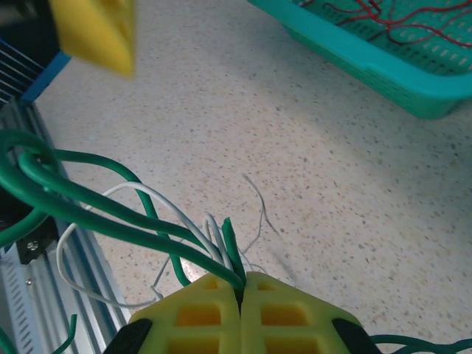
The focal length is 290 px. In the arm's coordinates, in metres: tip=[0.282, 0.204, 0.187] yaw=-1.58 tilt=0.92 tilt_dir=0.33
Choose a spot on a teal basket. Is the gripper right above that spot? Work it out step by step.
Teal basket: at (425, 77)
Where the gripper would land: (241, 287)
Gap right in the picture ≈ 0.085 m
Gap up in the picture ≈ 0.113 m
Picture right, in the arm's axes = (cos(yaw), sin(yaw)) = (cos(-1.58), sin(-1.58)) = (-0.009, -1.000)
Picture up, in the arm's axes = (-sin(yaw), cos(yaw)) = (1.000, -0.009)
Move = gap right × picture right + gap up × picture up = 0.085 × (-0.009, -1.000) + 0.113 × (1.000, -0.009) = (0.112, -0.086) m
Goal = tip + move = (0.282, 0.204) + (0.112, -0.086) = (0.394, 0.118) m
Length of the move = √(0.112² + (-0.086)²) = 0.141 m
Lined up (within 0.02 m)? 0.141 ≥ 0.02, so no
